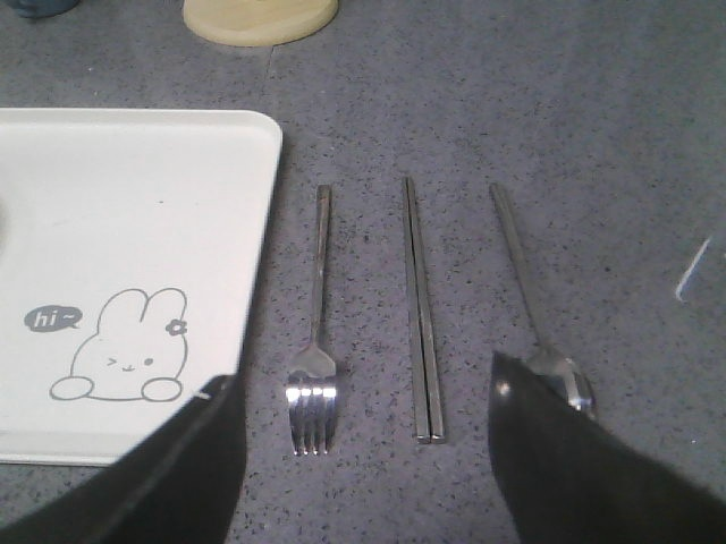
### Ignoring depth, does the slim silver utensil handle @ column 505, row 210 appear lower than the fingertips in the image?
No.

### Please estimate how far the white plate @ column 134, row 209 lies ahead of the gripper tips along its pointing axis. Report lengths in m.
Looks like 0.263 meters.

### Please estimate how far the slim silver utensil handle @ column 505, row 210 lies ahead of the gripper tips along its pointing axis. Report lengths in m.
Looks like 0.253 meters.

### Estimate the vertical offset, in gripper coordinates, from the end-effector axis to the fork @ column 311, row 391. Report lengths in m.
In the gripper's frame, the vertical correction needed to align with the fork @ column 311, row 391 is 0.091 meters down.

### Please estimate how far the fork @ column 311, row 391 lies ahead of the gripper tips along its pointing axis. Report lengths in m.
Looks like 0.143 meters.

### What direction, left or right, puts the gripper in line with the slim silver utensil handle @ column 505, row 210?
Looks like right.

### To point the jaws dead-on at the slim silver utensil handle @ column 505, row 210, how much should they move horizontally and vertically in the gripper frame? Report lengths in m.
The gripper should go 0.090 meters right and 0.027 meters down.

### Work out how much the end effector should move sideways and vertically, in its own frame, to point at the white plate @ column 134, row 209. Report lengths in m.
The alignment correction needed for the white plate @ column 134, row 209 in the gripper's own frame is 0.155 meters left and 0.029 meters down.

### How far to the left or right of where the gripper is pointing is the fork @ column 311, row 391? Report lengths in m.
For the fork @ column 311, row 391: 0.028 meters left.

